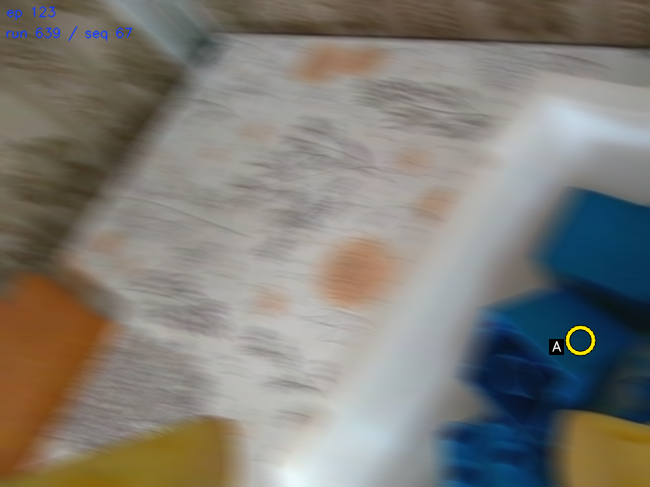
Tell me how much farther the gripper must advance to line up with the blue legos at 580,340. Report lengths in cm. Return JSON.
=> {"value_cm": 5.3}
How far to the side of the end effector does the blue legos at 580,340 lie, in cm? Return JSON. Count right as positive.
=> {"right_cm": 5.6}
